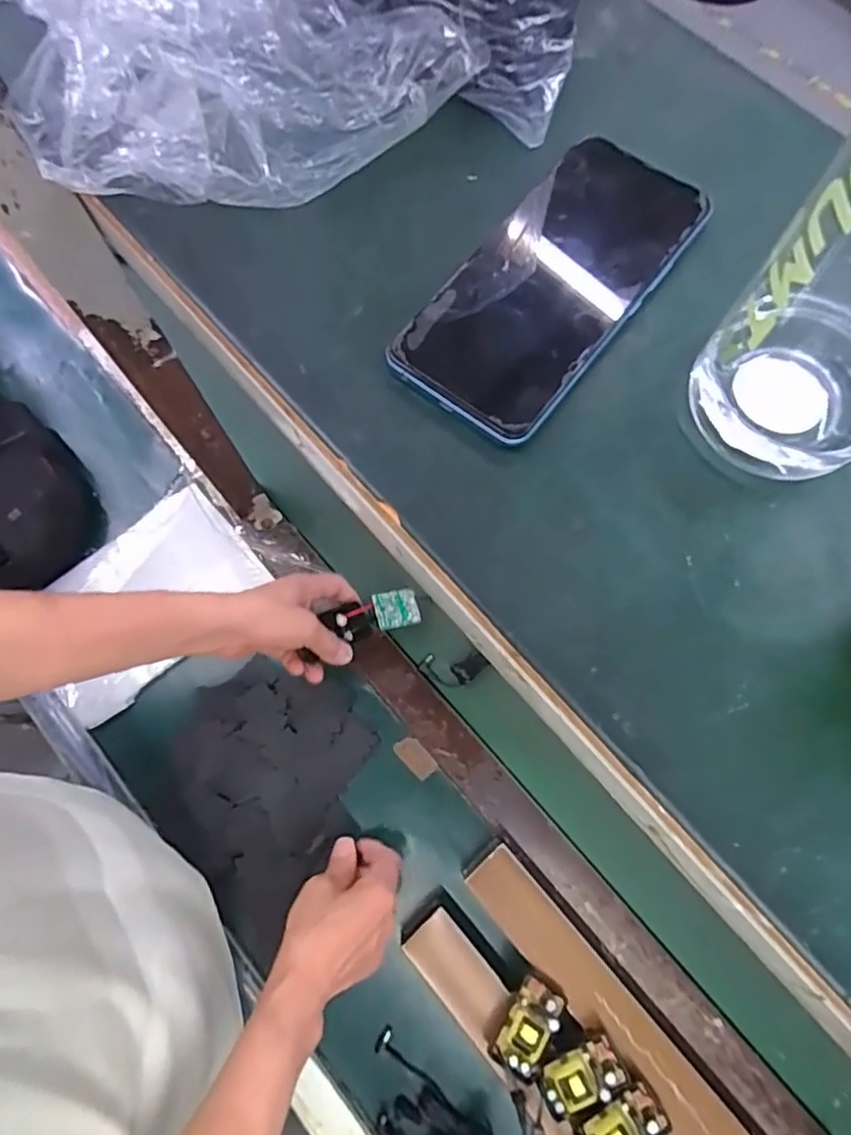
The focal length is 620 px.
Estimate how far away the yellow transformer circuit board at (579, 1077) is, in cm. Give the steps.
Opposite edges: (545, 1104), (622, 1063)
Actual size parallel to the image plane ≈ 7.2 cm
Size in the image = √((622 − 545)² + (1104 − 1063)²) = 87 px
Distance = focal length × actual size / size in the image = 620 × 7.2 / 87 = 51.3 cm
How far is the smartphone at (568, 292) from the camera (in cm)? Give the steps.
Opposite edges: (650, 164), (446, 409)
Actual size parallel to the image plane ≈ 14.0 cm
Size in the image = √((650 − 446)² + (409 − 164)²) = 319 px
Distance = focal length × actual size / size in the image = 620 × 14.0 / 319 = 27.2 cm
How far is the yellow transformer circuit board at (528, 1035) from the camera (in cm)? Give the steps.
Opposite edges: (549, 985), (507, 1070)
Actual size parallel to the image plane ≈ 7.8 cm
Size in the image = √((549 − 507)² + (1070 − 985)²) = 95 px
Distance = focal length × actual size / size in the image = 620 × 7.8 / 95 = 50.9 cm
